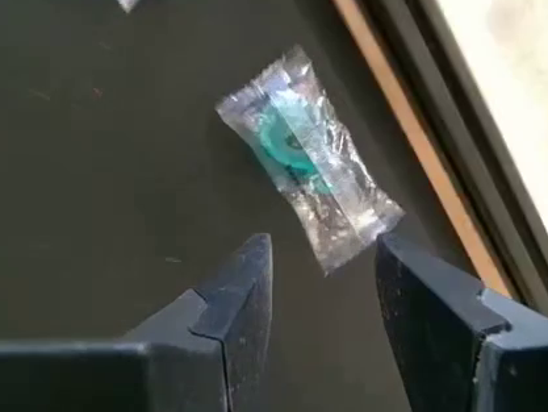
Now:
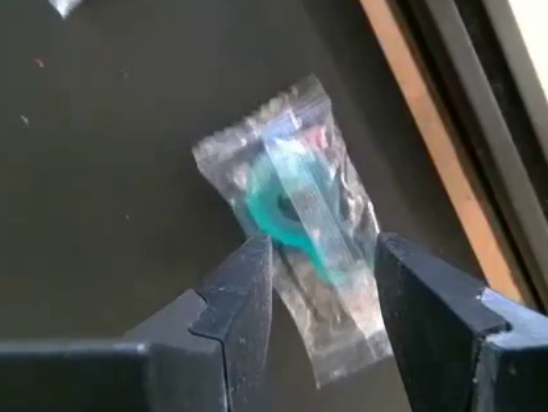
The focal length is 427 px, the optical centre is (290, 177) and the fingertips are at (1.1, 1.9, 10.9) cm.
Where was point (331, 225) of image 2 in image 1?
[323, 147]
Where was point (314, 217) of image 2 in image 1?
[311, 142]
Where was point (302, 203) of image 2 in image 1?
[302, 133]
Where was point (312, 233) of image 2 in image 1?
[311, 155]
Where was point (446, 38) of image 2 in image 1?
[393, 16]
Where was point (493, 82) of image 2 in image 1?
[427, 44]
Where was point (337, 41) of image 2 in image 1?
[313, 20]
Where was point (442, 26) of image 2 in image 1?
[390, 9]
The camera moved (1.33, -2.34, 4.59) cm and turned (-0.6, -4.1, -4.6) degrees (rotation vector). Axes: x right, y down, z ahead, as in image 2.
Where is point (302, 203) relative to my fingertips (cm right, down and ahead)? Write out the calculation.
In image 1: (302, 133)
Lens distortion: small
Without the rotation = (302, 133) rotated by (0.6, 4.1, 4.6) degrees = (336, 131)
Parallax in y = 131 - 203 = -72 px
Pixels from centre = 131 - 177 = -46 px
Depth = (focal length × move down - pixels from centre × move ahead) / parallax = (427 × (-2.34) - (-46) × 4.59) / (-72) = (-999.18 - (-211.14)) / (-72) = -788.04 / (-72) = 10.9 cm
Right of the camera = (x - centre x) × depth / focal length = (302 - 290) × 10.9 / 427 = 0.3 cm
Down from the camera = (y - centre y) × depth / focal length = (203 - 177) × 10.9 / 427 = 0.7 cm
From the fingertips = (right, down, depth) - fingertips = (0.3, 0.7, 10.9) - (1.1, 1.9, 10.9) = (-0.8, -1.2, 0.0) cm
Between the fingers? maybe
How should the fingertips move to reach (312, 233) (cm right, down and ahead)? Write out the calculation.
In image 1: (311, 155)
Lens distortion: small
Without the rotation = (311, 155) rotated by (0.6, 4.1, 4.6) degrees = (344, 153)
Parallax in y = 153 - 233 = -80 px
Pixels from centre = 153 - 177 = -24 px
Depth = (focal length × move down - pixels from centre × move ahead) / parallax = (427 × (-2.34) - (-24) × 4.59) / (-80) = (-999.18 - (-110.16)) / (-80) = -889.02 / (-80) = 11.1 cm
Right of the camera = (x - centre x) × depth / focal length = (312 - 290) × 11.1 / 427 = 0.6 cm
Down from the camera = (y - centre y) × depth / focal length = (233 - 177) × 11.1 / 427 = 1.5 cm
From the fingertips = (right, down, depth) - fingertips = (0.6, 1.5, 11.1) - (1.1, 1.9, 10.9) = (-0.5, -0.4, 0.2) cm
Between the fingers? yes
